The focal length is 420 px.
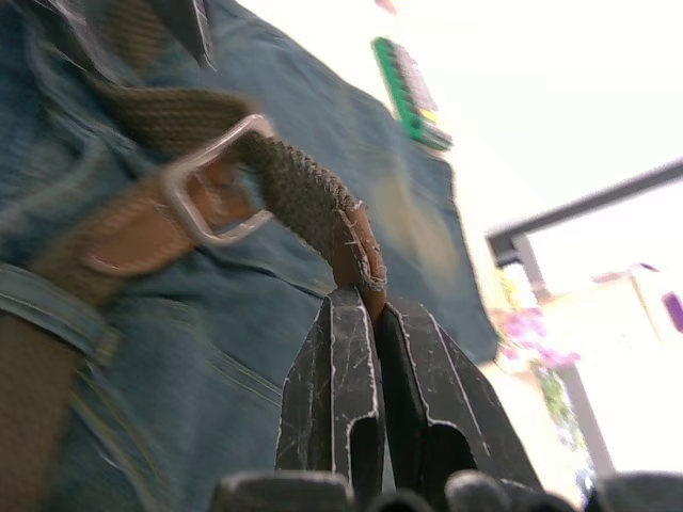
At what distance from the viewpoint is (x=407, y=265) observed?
369 millimetres

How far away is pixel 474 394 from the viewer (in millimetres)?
65

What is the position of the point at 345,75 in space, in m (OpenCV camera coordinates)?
(0.001, -0.190, 0.430)

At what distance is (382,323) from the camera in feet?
0.274

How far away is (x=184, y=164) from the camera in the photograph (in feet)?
0.480

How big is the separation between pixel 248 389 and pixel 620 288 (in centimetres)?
38.6

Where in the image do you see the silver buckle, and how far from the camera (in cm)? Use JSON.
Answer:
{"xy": [215, 192], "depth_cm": 15.8}

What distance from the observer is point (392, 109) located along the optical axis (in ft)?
1.644

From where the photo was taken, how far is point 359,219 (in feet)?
0.321

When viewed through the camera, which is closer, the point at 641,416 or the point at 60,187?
the point at 60,187

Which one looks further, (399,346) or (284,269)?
(284,269)

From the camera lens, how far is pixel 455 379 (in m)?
0.067

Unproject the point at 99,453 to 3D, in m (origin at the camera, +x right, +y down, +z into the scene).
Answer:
(-0.078, 0.062, 0.133)

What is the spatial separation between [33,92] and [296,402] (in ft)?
0.567

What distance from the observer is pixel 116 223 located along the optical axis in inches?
5.84

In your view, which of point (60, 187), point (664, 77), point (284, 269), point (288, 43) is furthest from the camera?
point (664, 77)

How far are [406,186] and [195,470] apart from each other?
0.338 meters

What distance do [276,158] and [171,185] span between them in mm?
44
